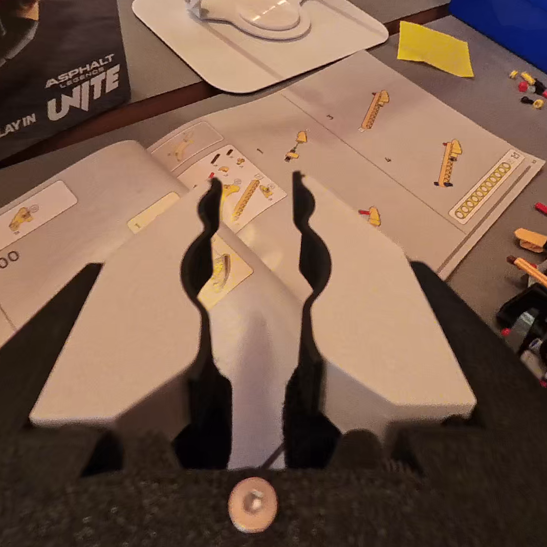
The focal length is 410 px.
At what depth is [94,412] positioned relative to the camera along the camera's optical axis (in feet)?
0.218

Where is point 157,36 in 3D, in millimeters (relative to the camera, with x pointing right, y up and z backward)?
(-103, 210, -335)

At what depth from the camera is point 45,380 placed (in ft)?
0.230

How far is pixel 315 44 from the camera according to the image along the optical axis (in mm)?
372

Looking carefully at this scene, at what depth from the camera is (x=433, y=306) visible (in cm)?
8.5

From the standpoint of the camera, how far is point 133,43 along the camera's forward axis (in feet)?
1.075

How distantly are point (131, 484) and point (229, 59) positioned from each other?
352 millimetres

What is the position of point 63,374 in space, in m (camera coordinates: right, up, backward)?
(-0.035, -0.016, -0.071)

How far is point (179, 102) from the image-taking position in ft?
0.996

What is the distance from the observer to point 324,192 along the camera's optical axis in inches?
4.74

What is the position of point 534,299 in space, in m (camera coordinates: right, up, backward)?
(0.143, -0.012, -0.235)

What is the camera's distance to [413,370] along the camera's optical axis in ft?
0.242

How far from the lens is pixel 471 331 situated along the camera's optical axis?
0.081 metres
